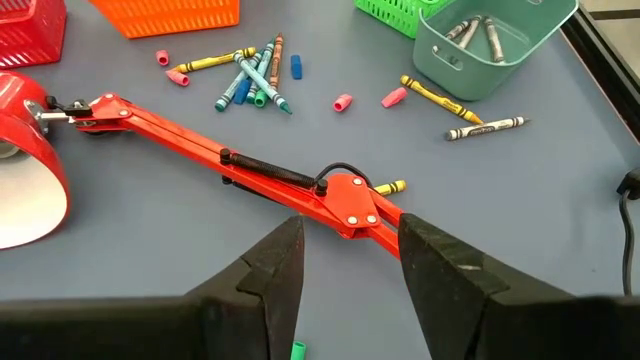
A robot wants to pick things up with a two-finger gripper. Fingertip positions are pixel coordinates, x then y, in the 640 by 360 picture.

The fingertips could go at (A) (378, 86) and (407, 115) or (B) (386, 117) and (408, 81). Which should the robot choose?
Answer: A

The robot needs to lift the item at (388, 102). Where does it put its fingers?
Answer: [[383, 90], [403, 111]]

